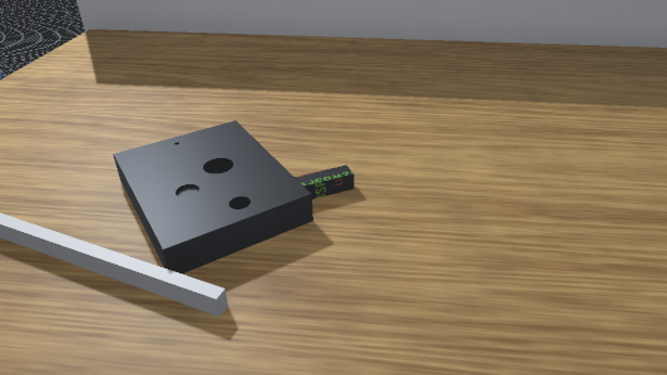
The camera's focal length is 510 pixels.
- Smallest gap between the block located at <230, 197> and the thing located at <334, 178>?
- roughly 0.2 in
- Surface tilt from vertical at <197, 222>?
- roughly 90°
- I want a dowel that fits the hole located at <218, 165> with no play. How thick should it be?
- roughly 1.2 in
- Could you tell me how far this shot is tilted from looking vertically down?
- roughly 55°
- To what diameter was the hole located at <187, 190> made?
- roughly 0.8 in
